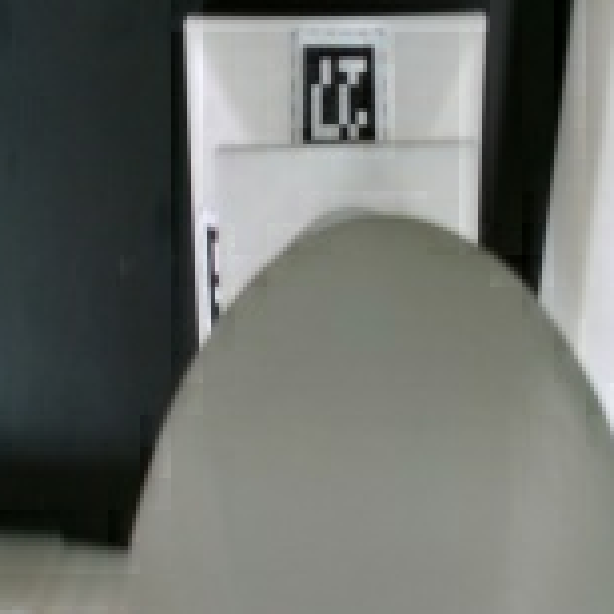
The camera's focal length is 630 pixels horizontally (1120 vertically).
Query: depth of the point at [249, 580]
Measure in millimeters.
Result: About 66 millimeters
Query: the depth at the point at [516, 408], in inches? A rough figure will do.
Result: About 3 inches
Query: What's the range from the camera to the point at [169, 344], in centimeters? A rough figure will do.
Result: About 20 centimeters
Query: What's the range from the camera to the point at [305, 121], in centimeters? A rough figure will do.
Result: About 18 centimeters
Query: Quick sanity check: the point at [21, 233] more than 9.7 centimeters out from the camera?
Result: Yep
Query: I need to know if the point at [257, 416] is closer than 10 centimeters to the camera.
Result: Yep
